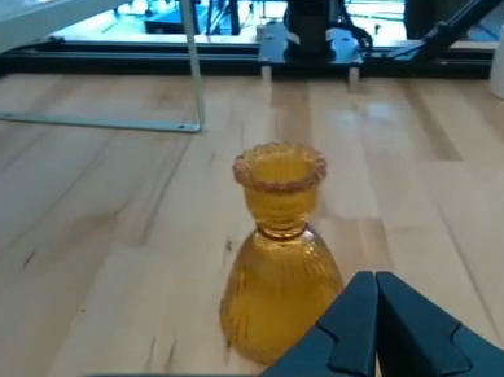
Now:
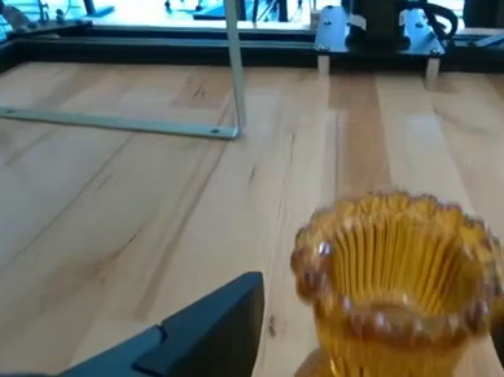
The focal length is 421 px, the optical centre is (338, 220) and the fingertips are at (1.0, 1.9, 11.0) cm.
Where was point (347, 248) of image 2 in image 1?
[260, 167]
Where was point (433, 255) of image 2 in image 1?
[301, 167]
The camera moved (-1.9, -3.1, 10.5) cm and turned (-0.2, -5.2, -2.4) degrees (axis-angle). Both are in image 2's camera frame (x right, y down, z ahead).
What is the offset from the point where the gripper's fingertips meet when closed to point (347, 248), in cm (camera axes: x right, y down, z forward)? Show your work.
Match in image 1: (260, 167)
Lens distortion: small
Without the rotation = (260, 167) rotated by (0.2, 5.2, 2.4) degrees = (301, 164)
Disparity in y = 164 - 248 = -84 px
Pixels from centre = 164 - 220 = -56 px
Depth = (focal length × move down - pixels from centre × move ahead) / disparity = (421 × (-3.1) - (-56) × 10.5) / (-84) = (-1305.1 - (-588)) / (-84) = -717.1 / (-84) = 8.5 cm
Right of the camera = (x - centre x) × depth / focal length = (347 - 338) × 8.5 / 421 = 0.2 cm
Down from the camera = (y - centre y) × depth / focal length = (248 - 220) × 8.5 / 421 = 0.6 cm
Offset = (right, down, depth) - fingertips = (0.2, 0.6, 8.5) - (1.0, 1.9, 11.0) = (-0.8, -1.3, -2.5) cm
Is that point where the fingertips would close? no
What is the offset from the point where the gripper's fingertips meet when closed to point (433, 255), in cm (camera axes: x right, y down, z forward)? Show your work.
Match in image 1: (301, 167)
Lens distortion: small
Without the rotation = (301, 167) rotated by (0.2, 5.2, 2.4) degrees = (342, 165)
Disparity in x = 342 - 433 = -91 px
Pixels from centre = 342 - 338 = 4 px
Depth = (focal length × move right - pixels from centre × move ahead) / disparity = (421 × (-1.9) - 4 × 10.5) / (-91) = (-799.9 - 42) / (-91) = -841.9 / (-91) = 9.3 cm
Right of the camera = (x - centre x) × depth / focal length = (433 - 338) × 9.3 / 421 = 2.1 cm
Down from the camera = (y - centre y) × depth / focal length = (255 - 220) × 9.3 / 421 = 0.8 cm
Offset = (right, down, depth) - fingertips = (2.1, 0.8, 9.3) - (1.0, 1.9, 11.0) = (1.1, -1.1, -1.7) cm
Is that point where the fingertips would close? maybe
